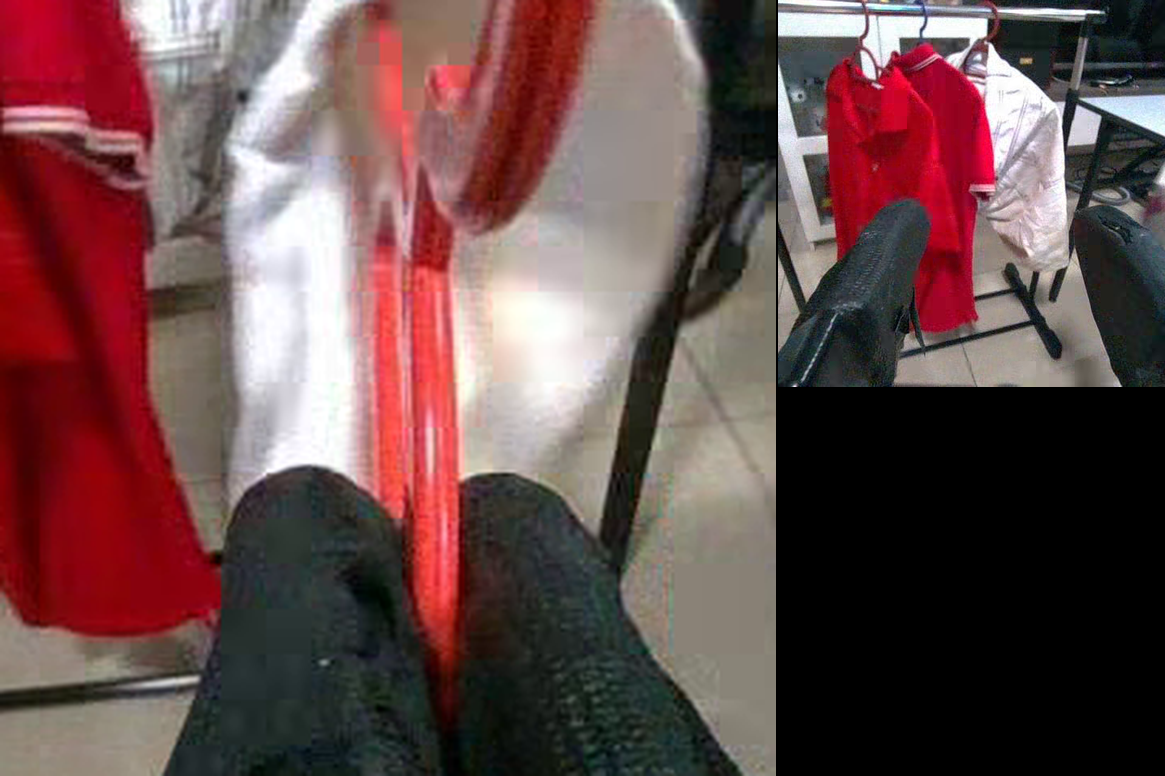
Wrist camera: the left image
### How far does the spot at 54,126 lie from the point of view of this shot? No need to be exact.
About 50 cm

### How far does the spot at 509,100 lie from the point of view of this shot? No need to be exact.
About 6 cm

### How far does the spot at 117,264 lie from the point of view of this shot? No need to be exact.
About 63 cm

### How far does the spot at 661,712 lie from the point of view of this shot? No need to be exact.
About 7 cm

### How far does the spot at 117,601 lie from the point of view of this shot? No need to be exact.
About 80 cm

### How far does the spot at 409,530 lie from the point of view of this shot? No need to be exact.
About 9 cm

